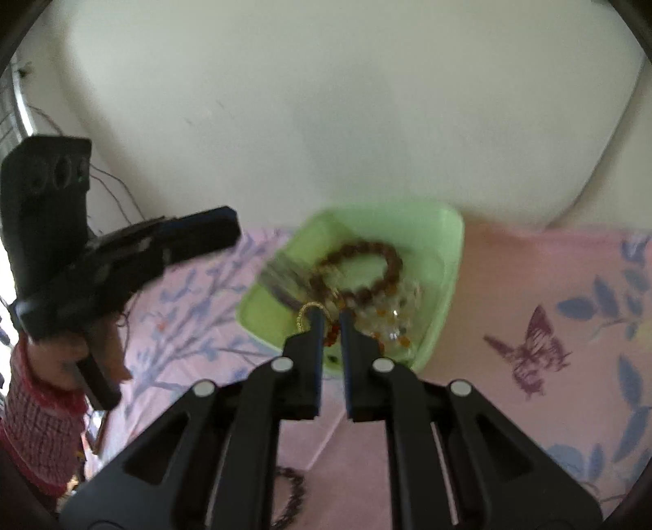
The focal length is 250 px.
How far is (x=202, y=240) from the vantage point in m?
0.111

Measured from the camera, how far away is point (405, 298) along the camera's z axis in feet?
0.706

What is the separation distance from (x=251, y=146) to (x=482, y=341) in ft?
1.036

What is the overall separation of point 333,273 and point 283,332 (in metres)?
0.085

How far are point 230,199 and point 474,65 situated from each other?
14.90 inches

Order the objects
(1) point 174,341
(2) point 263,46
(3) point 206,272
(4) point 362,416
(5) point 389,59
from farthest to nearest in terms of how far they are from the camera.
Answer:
(3) point 206,272, (1) point 174,341, (2) point 263,46, (5) point 389,59, (4) point 362,416

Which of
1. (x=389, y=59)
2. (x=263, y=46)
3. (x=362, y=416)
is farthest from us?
(x=263, y=46)

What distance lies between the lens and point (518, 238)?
0.647ft

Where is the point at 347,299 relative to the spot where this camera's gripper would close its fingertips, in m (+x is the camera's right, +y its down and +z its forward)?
(0.015, 0.002, 0.103)

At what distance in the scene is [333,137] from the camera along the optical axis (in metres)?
0.225

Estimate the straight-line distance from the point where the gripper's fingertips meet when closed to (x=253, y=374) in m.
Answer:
0.062

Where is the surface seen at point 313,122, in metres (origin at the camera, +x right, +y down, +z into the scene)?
(-0.016, -0.132, 0.219)

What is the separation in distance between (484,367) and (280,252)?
22.2 cm

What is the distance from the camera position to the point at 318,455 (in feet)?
0.477

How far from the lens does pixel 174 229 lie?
0.102 metres

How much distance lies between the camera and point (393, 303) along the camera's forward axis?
21.6cm

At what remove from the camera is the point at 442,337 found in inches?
7.09

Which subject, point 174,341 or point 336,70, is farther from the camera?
point 174,341

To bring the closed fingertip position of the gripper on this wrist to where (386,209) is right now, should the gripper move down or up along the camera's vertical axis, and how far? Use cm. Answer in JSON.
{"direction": "up", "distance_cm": 8.7}

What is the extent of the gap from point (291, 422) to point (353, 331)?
0.442 ft

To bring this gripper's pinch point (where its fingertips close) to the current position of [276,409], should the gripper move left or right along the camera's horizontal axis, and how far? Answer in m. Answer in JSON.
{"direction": "left", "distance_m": 0.017}

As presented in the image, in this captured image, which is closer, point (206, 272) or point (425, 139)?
point (425, 139)

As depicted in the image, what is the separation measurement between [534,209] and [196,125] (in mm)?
415

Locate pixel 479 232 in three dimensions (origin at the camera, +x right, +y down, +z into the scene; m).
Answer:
(0.152, -0.026, 0.224)

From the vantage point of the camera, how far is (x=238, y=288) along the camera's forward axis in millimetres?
342

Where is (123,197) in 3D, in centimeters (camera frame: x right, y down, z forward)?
(-64.2, -18.7, 56.5)

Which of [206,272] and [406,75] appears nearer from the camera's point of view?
[406,75]
